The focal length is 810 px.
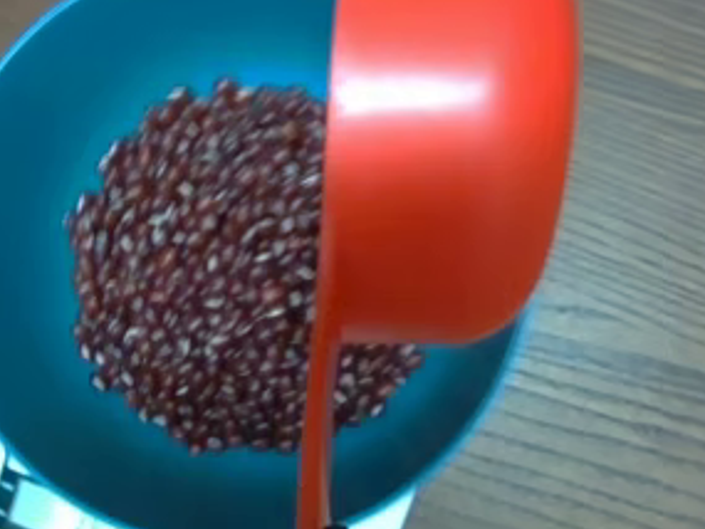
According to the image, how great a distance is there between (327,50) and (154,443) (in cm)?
13.9

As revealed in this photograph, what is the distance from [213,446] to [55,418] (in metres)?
0.052

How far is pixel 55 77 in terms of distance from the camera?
244mm

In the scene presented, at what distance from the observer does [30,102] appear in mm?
242

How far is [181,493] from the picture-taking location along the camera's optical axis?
0.782 feet

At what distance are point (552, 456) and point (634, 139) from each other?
5.07 inches

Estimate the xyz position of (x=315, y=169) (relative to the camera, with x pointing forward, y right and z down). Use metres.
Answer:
(0.271, -0.013, -0.031)

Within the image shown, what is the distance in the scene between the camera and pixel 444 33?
9.3 cm

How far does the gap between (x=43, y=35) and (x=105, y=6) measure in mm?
20

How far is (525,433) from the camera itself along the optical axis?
0.307 meters

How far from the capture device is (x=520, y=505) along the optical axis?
0.303 m

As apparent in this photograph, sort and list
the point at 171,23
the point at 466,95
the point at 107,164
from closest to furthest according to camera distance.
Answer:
the point at 466,95 < the point at 171,23 < the point at 107,164

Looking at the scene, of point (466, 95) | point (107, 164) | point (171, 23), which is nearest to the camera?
point (466, 95)

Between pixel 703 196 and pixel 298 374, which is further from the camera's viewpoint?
pixel 703 196

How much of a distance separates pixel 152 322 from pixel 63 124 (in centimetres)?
6.9

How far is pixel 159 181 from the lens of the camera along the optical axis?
27.2 cm

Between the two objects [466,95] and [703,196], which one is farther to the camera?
[703,196]

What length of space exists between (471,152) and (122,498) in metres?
0.172

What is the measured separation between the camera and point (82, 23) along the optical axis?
0.236 meters

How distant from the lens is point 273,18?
0.252 m

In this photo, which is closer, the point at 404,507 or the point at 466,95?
the point at 466,95

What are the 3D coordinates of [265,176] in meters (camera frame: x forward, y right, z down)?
(0.270, -0.029, -0.029)

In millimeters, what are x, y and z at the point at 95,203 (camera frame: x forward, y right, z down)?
(275, -88, -20)
